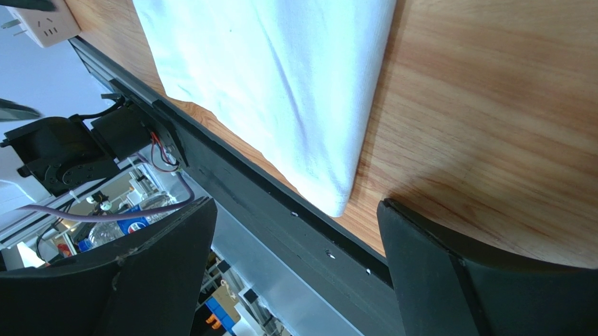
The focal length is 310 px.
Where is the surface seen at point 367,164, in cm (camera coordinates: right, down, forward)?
(3.2, -0.2, 14.4)

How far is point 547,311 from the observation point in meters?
0.053

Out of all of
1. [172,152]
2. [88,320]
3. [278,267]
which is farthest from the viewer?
[172,152]

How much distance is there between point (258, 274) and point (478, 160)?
47.5 cm

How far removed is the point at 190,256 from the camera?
0.386 feet

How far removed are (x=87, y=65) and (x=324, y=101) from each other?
651mm

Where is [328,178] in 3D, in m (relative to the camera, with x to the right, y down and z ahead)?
(0.015, 0.006, 0.161)

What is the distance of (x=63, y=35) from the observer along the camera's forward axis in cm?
43.3

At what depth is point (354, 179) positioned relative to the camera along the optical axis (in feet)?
0.522

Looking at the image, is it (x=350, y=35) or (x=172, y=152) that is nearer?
(x=350, y=35)

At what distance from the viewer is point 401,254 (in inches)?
4.62

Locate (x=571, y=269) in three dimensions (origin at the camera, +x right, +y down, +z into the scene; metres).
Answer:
(0.057, 0.021, 0.064)

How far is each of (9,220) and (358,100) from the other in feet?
2.756

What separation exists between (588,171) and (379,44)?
0.219 ft

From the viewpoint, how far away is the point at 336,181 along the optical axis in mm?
158

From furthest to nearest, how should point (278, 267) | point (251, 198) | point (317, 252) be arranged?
1. point (278, 267)
2. point (251, 198)
3. point (317, 252)

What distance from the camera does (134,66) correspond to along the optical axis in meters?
0.348

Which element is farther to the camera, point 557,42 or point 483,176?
point 483,176

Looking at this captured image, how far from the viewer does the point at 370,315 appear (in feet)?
0.802

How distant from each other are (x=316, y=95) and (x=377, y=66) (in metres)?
0.035

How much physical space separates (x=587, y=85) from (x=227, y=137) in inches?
8.98

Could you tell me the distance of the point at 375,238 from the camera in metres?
0.177
